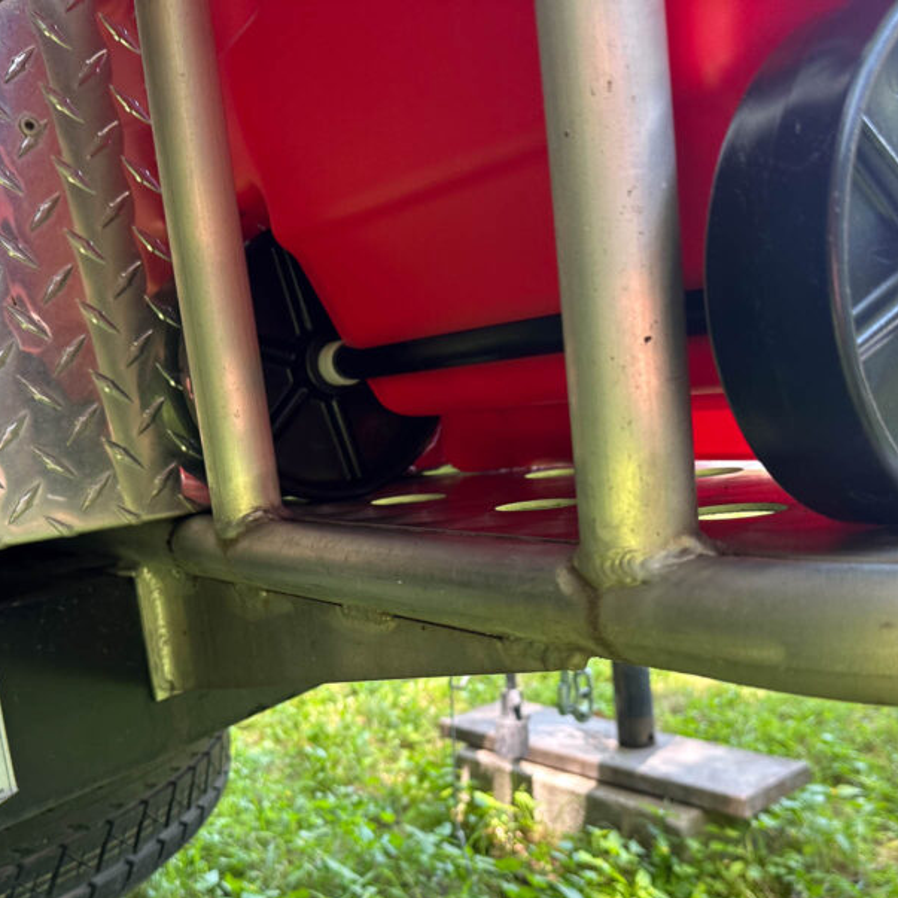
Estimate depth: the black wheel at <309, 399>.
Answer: 63.7cm.
